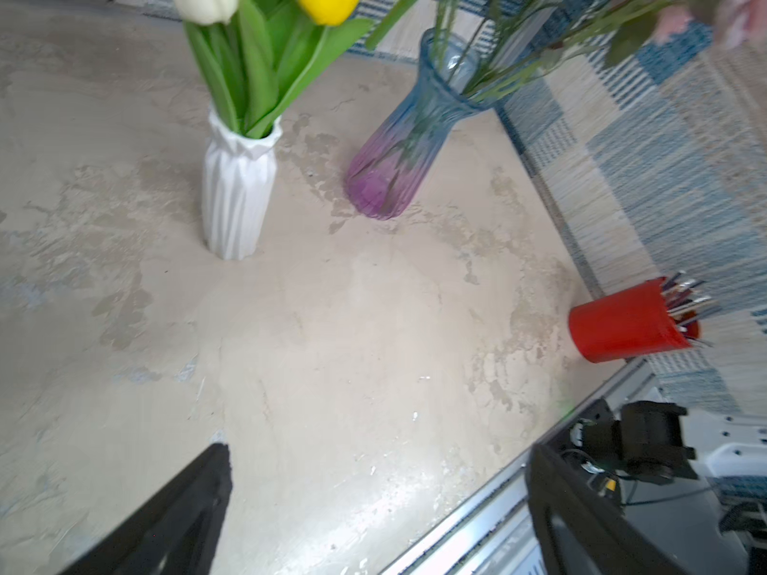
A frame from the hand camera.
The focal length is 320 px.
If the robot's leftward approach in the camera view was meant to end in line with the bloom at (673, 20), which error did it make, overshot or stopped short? overshot
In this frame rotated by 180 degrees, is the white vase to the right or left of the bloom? right
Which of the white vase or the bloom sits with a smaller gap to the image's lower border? the white vase
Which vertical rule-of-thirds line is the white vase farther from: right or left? right
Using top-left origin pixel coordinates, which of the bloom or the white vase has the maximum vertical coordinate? the white vase
